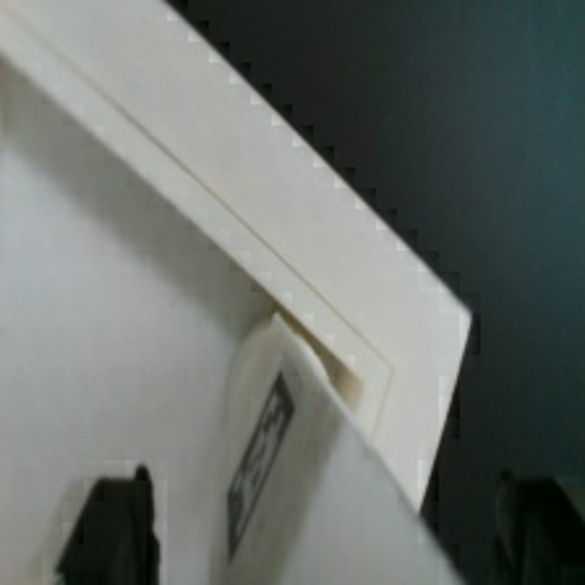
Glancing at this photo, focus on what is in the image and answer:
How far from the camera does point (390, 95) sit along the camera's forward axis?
0.152 metres

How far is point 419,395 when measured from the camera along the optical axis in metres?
0.128

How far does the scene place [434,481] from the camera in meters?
0.163

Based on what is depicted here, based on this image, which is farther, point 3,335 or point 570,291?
point 570,291

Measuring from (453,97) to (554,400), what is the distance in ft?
0.272

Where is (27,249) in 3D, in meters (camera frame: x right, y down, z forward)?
(-0.085, -0.007, 0.130)

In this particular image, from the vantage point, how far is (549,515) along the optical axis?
2.87 inches

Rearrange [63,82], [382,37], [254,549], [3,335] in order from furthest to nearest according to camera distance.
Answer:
[382,37], [3,335], [63,82], [254,549]

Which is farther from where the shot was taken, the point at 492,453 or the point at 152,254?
the point at 492,453

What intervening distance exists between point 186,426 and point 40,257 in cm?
5.5

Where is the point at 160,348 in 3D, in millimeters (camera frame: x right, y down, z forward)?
(-46, 11, 139)

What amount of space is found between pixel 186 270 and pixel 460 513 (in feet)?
0.390

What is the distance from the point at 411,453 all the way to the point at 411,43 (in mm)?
83

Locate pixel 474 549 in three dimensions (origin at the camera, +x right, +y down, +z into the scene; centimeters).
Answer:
(7.2, 6.0, 16.7)

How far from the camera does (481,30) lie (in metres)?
0.157

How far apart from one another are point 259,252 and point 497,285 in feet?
0.333

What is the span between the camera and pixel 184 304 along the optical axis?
0.139m

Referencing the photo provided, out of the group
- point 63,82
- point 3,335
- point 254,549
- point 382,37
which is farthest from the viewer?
point 382,37

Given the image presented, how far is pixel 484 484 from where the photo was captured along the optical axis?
0.167 m

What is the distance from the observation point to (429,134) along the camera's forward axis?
0.509 ft

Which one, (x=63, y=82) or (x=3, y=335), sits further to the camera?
(x=3, y=335)

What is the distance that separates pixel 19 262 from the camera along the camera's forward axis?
13.0 cm

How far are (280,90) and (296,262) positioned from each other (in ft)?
0.145
